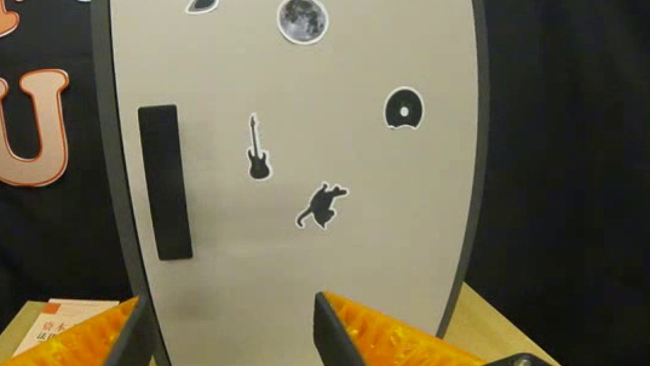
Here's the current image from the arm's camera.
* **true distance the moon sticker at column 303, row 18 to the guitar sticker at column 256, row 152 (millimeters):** 133
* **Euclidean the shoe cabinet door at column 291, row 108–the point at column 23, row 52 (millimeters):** 706
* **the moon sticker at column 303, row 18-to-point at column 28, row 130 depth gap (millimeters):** 368
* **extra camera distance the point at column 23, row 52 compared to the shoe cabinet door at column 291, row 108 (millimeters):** 293
